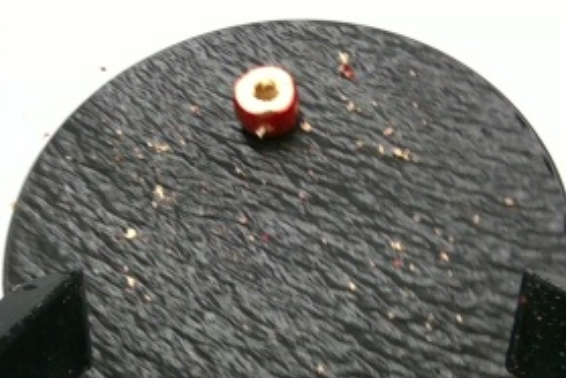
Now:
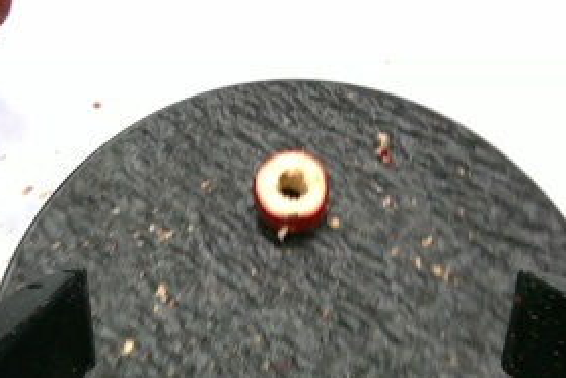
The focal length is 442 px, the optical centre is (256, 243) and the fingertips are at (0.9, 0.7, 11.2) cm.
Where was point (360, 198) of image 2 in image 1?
[327, 106]
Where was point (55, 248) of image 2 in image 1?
[69, 160]
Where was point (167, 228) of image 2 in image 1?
[162, 143]
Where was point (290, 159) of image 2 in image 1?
[263, 72]
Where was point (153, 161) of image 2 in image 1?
[149, 93]
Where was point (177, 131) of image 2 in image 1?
[169, 69]
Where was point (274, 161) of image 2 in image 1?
[249, 74]
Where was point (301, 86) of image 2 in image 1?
[271, 25]
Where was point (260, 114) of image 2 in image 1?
[239, 51]
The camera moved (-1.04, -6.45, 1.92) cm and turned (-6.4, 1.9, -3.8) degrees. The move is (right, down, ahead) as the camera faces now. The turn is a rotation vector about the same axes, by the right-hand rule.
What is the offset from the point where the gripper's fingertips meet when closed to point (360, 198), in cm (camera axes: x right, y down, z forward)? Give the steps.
Same point in image 1: (327, 106)
Lens distortion: small
Without the rotation = (327, 106) rotated by (6.4, -1.9, 3.8) degrees = (326, 55)
Shift in y = 55 − 198 = -143 px
Pixels from centre = 55 − 243 = -188 px
Depth = (focal length × move down − pixels from centre × move ahead) ÷ shift = (442 × (-6.45) − (-188) × 1.92) ÷ (-143) = (-2850.9 − (-360.96)) ÷ (-143) = -2489.94 ÷ (-143) = 17.4 cm
Right of the camera = (x − centre x) × depth ÷ focal length = (360 − 256) × 17.4 ÷ 442 = 4.1 cm
Down from the camera = (y − centre y) × depth ÷ focal length = (198 − 243) × 17.4 ÷ 442 = -1.8 cm
From the fingertips = (right, down, depth) − fingertips = (4.1, -1.8, 17.4) − (0.9, 0.7, 11.2) = (3.2, -2.5, 6.2) cm
If I closed now, would that point be between the fingertips? no
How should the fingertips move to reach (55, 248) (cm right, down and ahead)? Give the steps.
Same point in image 1: (69, 160)
Lens distortion: small
Without the rotation = (69, 160) rotated by (6.4, -1.9, 3.8) degrees = (53, 92)
Shift in y = 92 − 248 = -156 px
Pixels from centre = 92 − 243 = -151 px
Depth = (focal length × move down − pixels from centre × move ahead) ÷ shift = (442 × (-6.45) − (-151) × 1.92) ÷ (-156) = (-2850.9 − (-289.92)) ÷ (-156) = -2560.98 ÷ (-156) = 16.4 cm
Right of the camera = (x − centre x) × depth ÷ focal length = (55 − 256) × 16.4 ÷ 442 = -7.5 cm
Down from the camera = (y − centre y) × depth ÷ focal length = (248 − 243) × 16.4 ÷ 442 = 0.2 cm
From the fingertips = (right, down, depth) − fingertips = (-7.5, 0.2, 16.4) − (0.9, 0.7, 11.2) = (-8.4, -0.5, 5.2) cm
If I closed now, would that point be between the fingertips? no
